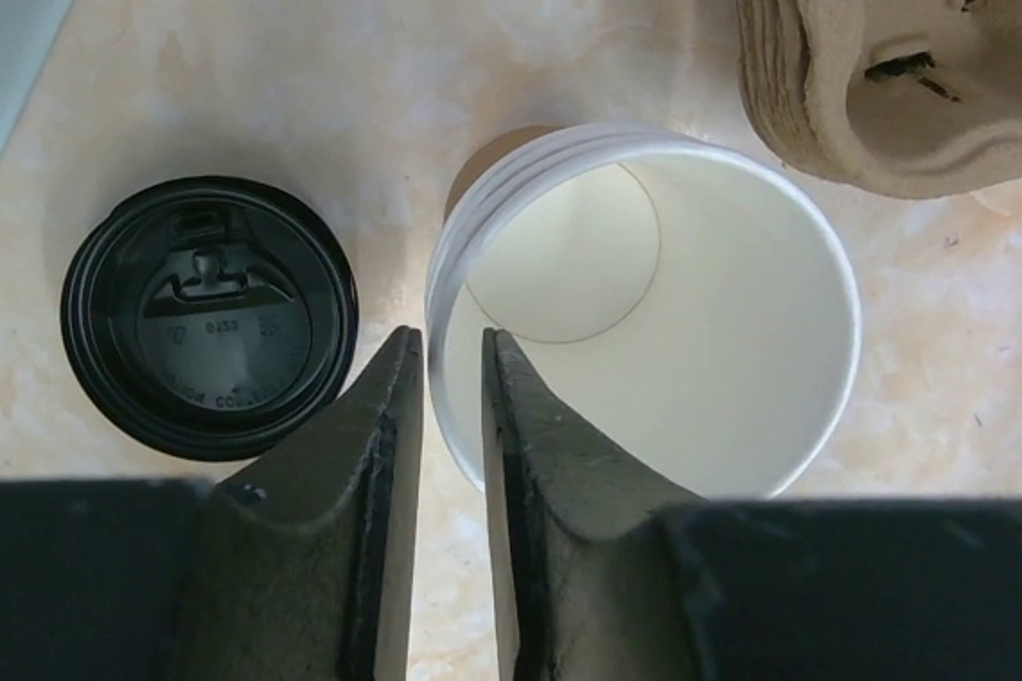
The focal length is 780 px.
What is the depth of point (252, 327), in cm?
26.1
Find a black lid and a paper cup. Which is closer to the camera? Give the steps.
Black lid: pixel (207, 290), depth ≈ 25.5 cm
Paper cup: pixel (636, 248), depth ≈ 22.3 cm
Compare the depths: 22.3 < 25.5
Closer: paper cup
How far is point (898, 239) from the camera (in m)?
0.29
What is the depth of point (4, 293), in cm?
27.3
